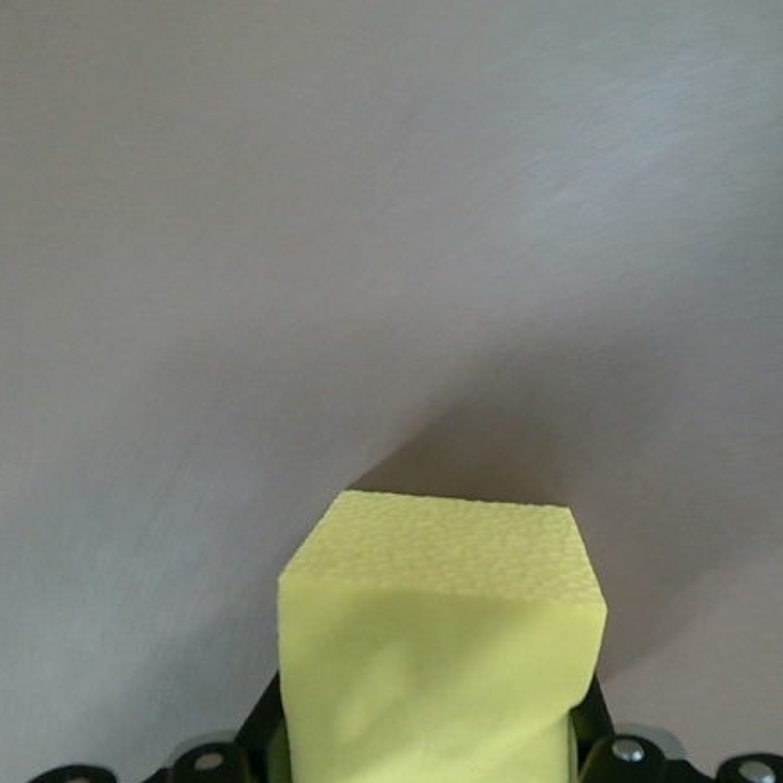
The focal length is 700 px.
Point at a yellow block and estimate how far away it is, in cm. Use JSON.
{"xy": [444, 620], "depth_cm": 12.6}
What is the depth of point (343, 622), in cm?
12.6
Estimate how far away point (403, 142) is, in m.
0.17
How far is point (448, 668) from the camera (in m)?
0.13
